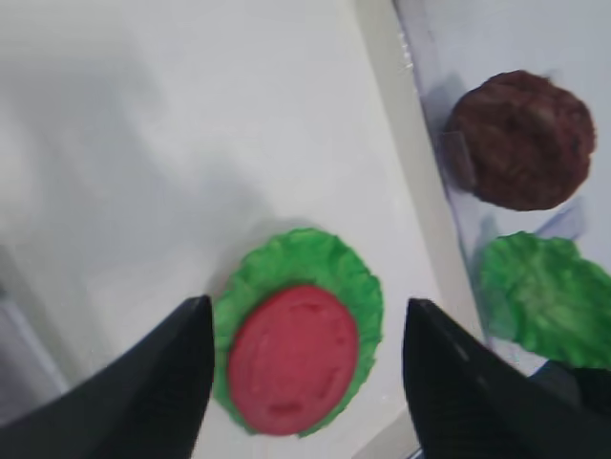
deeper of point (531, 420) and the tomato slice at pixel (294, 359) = The tomato slice at pixel (294, 359).
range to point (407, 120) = 30.3 cm.
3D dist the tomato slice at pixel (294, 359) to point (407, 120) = 16.3 cm.
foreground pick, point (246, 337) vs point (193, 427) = Point (193, 427).
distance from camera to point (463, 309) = 34.9 cm.
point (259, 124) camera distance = 26.0 cm.
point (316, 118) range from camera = 27.9 cm.
